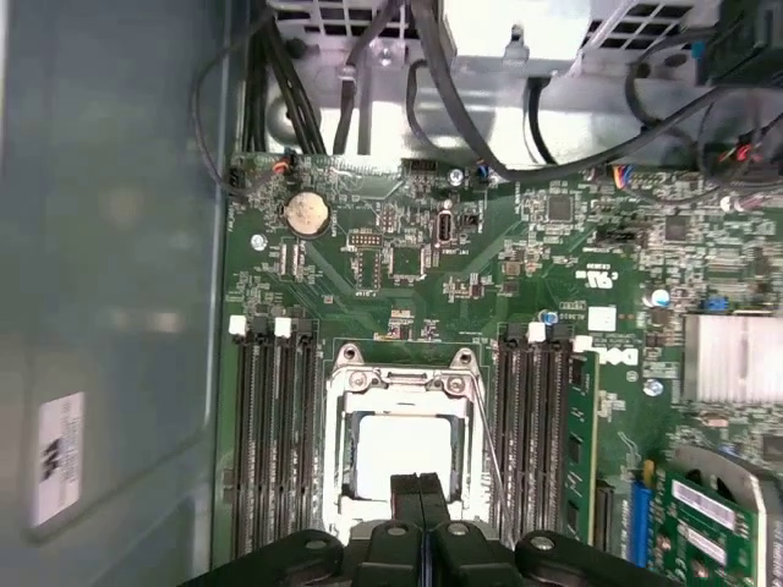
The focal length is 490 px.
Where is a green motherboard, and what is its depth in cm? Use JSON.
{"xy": [547, 299], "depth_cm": 23.6}
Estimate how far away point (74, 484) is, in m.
0.130
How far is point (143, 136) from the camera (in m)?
0.161
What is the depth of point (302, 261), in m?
0.236
